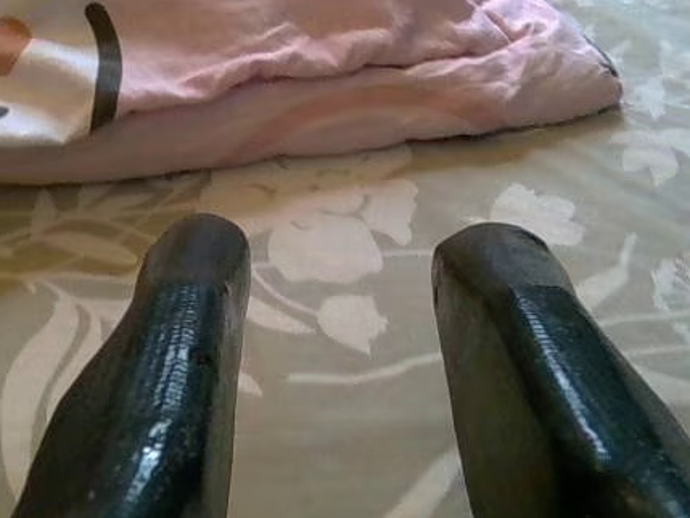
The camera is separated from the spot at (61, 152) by 28.1 centimeters.
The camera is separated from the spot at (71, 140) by 27.6 centimeters.
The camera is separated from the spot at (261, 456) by 24.9 centimeters.
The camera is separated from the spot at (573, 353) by 6.9 centimeters.
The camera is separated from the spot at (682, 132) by 35.9 centimeters.
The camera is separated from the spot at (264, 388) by 26.2 centimeters.
